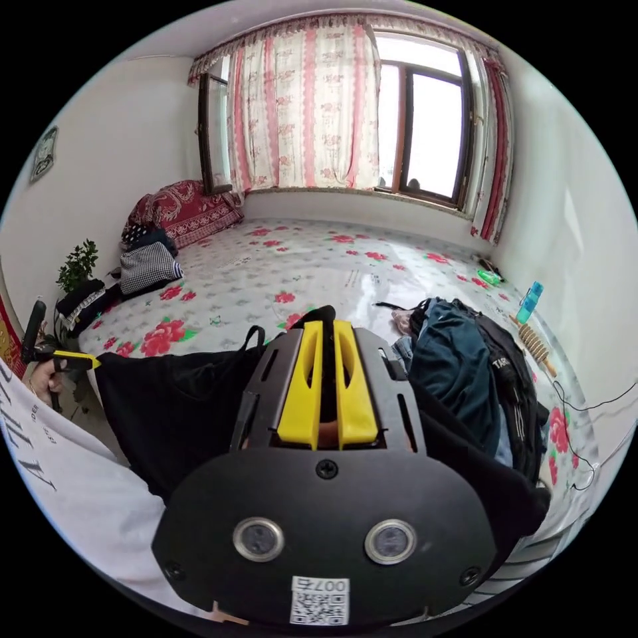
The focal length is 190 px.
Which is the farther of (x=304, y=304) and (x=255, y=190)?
(x=255, y=190)

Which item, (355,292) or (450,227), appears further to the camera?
(450,227)

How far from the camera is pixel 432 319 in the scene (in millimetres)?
536

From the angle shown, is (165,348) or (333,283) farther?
(333,283)

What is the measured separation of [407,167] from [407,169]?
0.068 ft

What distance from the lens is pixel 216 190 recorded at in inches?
56.66

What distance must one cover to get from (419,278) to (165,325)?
4.277ft

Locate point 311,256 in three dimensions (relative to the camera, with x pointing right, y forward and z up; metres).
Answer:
(-0.052, 1.104, 0.420)

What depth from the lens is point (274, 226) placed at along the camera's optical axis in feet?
5.32

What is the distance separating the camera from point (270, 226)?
5.358 feet

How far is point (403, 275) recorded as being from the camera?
3.243 ft

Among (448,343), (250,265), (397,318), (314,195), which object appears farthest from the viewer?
(314,195)

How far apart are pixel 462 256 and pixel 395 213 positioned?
0.78 metres

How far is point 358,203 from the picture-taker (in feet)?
4.93

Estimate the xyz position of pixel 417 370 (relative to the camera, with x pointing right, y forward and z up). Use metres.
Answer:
(0.257, 0.440, -0.119)

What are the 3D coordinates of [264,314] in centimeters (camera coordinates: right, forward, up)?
(-21.1, 68.5, 4.1)

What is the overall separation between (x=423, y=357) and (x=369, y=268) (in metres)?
0.72

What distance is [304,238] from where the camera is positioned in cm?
136.6

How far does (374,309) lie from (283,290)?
0.40 m

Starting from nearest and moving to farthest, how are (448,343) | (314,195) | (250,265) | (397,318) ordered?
(448,343) → (397,318) → (250,265) → (314,195)

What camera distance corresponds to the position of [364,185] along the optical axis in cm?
140.5

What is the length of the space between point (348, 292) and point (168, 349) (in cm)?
76.4

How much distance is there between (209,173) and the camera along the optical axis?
125.9cm
